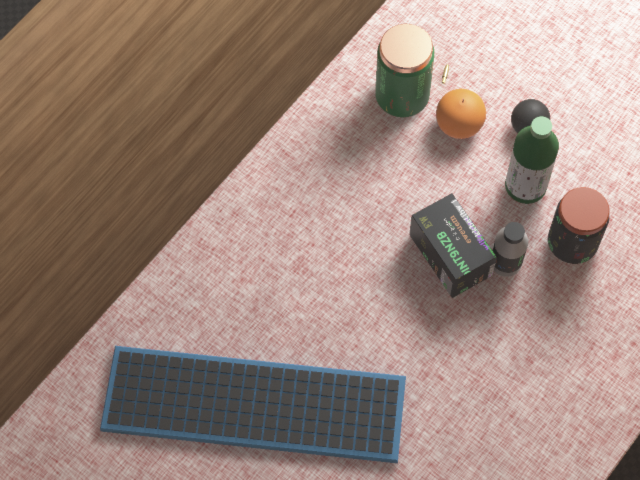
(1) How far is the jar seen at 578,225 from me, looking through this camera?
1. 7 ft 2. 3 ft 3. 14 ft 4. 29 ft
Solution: 1
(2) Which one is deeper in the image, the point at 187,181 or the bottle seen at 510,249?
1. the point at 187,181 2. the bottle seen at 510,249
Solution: 1
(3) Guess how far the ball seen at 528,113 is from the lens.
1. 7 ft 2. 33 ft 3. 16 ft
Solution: 1
